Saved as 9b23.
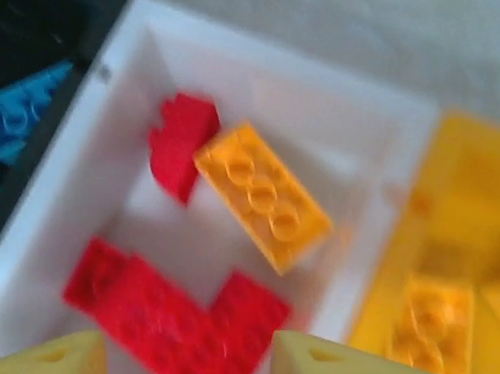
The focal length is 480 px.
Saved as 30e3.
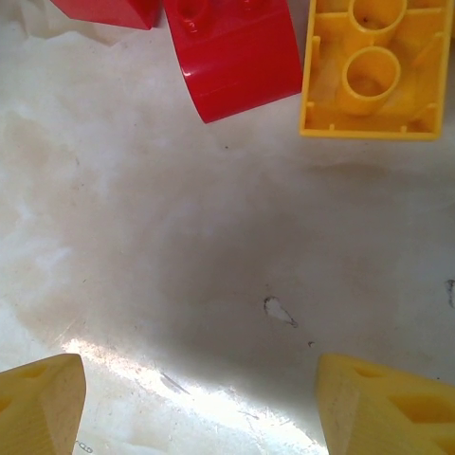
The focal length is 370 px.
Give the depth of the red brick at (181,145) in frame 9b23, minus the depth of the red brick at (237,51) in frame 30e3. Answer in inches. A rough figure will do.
5 inches

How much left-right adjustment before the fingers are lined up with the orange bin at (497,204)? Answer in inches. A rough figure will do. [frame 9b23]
5 inches right

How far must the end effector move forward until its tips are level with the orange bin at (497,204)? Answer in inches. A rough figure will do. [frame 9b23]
4 inches

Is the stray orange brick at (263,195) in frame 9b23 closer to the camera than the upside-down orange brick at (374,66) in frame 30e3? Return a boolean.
false

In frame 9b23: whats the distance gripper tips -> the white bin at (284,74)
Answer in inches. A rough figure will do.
5 inches

